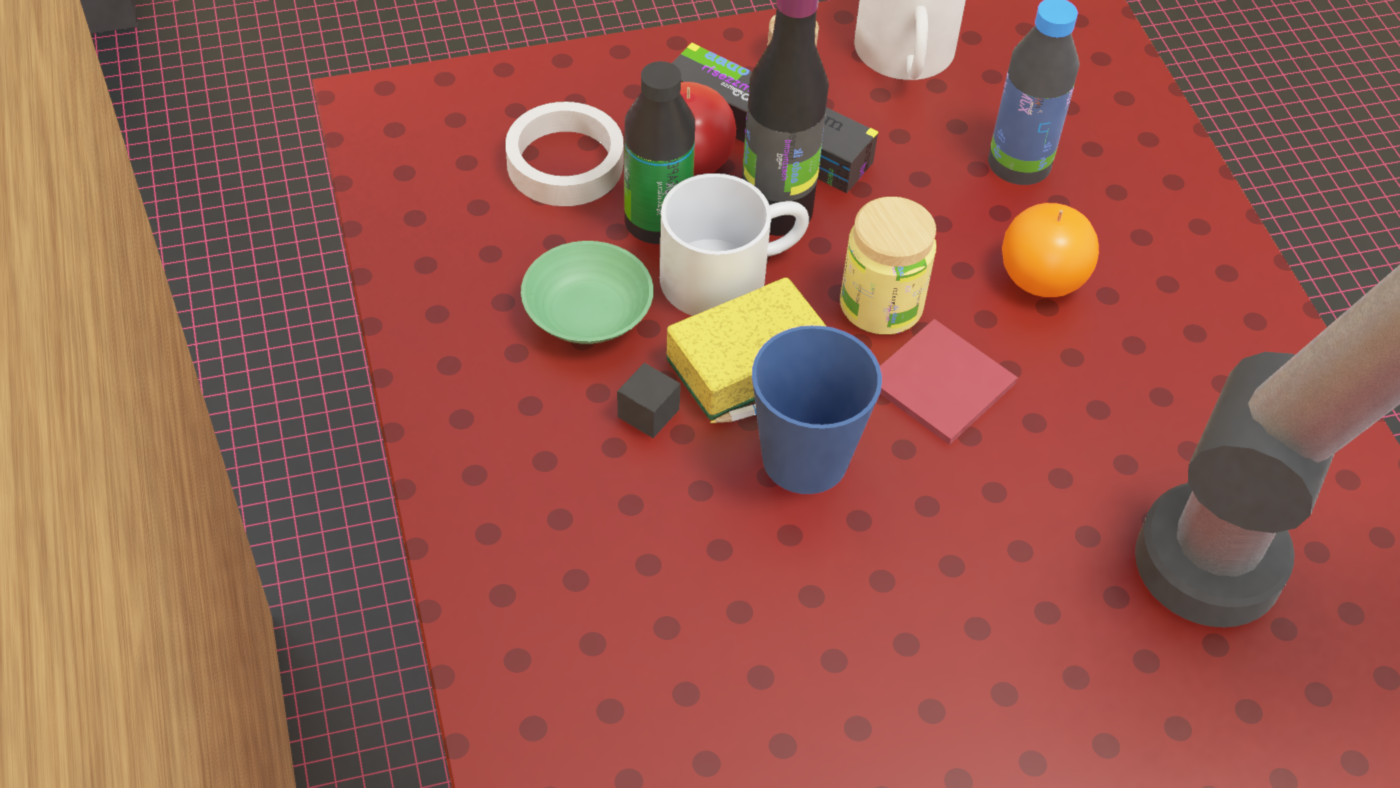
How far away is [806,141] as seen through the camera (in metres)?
1.349

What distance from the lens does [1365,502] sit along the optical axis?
1.289 meters

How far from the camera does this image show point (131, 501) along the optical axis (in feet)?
3.796

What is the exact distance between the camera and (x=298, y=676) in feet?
6.990

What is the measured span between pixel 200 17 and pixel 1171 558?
209.6 centimetres

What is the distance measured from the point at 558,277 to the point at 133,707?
507 mm

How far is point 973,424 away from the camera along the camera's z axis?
1.320 metres

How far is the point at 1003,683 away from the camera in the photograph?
1.189m

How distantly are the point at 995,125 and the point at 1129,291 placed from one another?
0.179m

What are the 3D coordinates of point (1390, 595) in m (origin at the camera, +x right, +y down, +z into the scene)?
(0.484, 0.141, 1.242)

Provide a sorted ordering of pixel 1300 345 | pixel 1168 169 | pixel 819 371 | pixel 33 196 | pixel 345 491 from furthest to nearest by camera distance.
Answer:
pixel 345 491
pixel 1168 169
pixel 1300 345
pixel 819 371
pixel 33 196

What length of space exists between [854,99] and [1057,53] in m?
0.213

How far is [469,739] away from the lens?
1151mm

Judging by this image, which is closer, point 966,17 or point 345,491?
point 966,17

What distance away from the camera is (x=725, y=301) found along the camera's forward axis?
4.453 feet

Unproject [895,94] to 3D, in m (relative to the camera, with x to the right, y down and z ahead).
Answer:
(0.169, -0.259, 1.532)

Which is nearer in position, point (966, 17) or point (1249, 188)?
point (966, 17)
